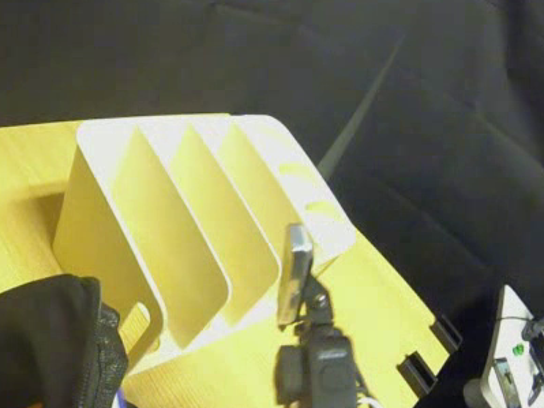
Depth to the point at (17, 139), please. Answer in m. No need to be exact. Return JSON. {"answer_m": 0.63}
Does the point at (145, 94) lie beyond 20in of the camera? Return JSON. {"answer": true}
